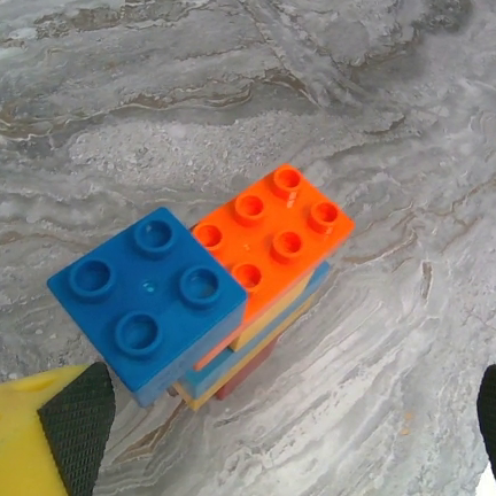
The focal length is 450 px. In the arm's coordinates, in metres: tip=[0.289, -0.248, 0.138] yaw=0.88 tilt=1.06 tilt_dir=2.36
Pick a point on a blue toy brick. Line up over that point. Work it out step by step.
Blue toy brick: at (219, 284)
Where the gripper would land: (248, 463)
Gap right in the image ≈ -0.017 m
Gap up in the image ≈ 0.021 m
Image right, in the arm's axes = (cos(yaw), sin(yaw)) = (cos(0.88), sin(0.88)) = (0.637, 0.771)
Image up, in the arm's axes = (-sin(yaw), cos(yaw)) = (-0.771, 0.637)
Move = gap right × image right + gap up × image up = -0.017 × (0.637, 0.771) + 0.021 × (-0.771, 0.637) = (-0.027, 0.000) m
New position = tip + move = (0.289, -0.248) + (-0.027, 0.000) = (0.262, -0.248) m
Distance to move = √((-0.027)² + 0.000²) = 0.027 m
Lined up to begin with (within 0.02 m)? 0.027 ≥ 0.02, so no
